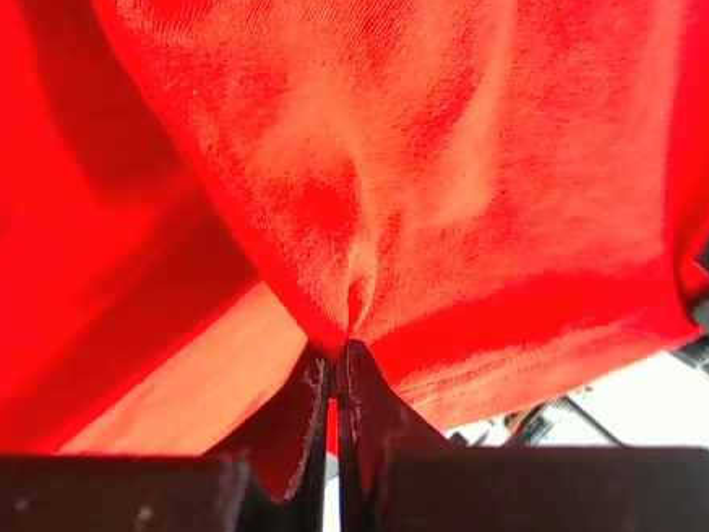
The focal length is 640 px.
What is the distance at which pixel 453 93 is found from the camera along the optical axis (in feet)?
0.466

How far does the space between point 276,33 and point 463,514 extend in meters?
0.098

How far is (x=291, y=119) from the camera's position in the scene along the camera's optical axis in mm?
122

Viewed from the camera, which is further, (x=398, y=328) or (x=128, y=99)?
(x=398, y=328)

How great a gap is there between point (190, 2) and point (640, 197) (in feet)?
0.449

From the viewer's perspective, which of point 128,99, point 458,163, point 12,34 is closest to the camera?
point 12,34

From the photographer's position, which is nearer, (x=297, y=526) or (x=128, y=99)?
(x=297, y=526)

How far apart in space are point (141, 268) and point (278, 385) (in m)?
0.126

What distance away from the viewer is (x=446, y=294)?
171mm

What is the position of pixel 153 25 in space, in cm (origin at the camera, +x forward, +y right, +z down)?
(9.5, -3.0, -3.6)

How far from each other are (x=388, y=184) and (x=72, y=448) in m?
0.106

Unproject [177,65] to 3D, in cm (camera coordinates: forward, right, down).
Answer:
(10.2, -2.8, -3.2)

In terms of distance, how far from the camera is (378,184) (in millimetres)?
144

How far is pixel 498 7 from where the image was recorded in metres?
0.138

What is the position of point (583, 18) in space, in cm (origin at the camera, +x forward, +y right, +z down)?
(14.9, 5.4, -5.9)

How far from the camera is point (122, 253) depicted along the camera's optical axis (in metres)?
0.129

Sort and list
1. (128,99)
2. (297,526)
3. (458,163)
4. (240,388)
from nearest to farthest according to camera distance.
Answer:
(297,526)
(128,99)
(458,163)
(240,388)

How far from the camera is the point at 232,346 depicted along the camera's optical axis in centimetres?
20.0

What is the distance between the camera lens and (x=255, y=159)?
0.391 ft

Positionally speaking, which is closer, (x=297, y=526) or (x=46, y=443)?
(x=297, y=526)

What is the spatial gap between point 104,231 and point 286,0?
0.179ft

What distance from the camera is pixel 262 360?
0.743 ft
